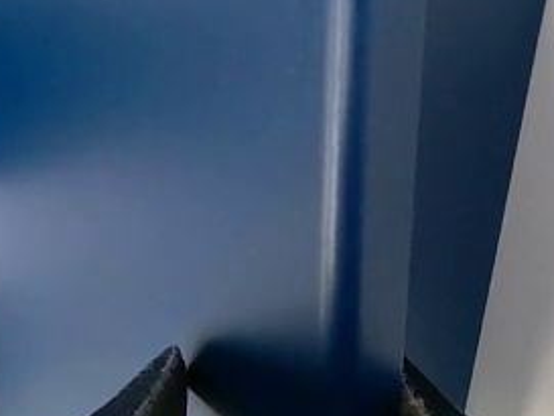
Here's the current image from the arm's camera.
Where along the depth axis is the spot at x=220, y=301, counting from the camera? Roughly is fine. about 14 cm
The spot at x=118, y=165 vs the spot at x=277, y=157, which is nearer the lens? the spot at x=277, y=157
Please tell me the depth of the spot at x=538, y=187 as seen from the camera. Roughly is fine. about 17 cm
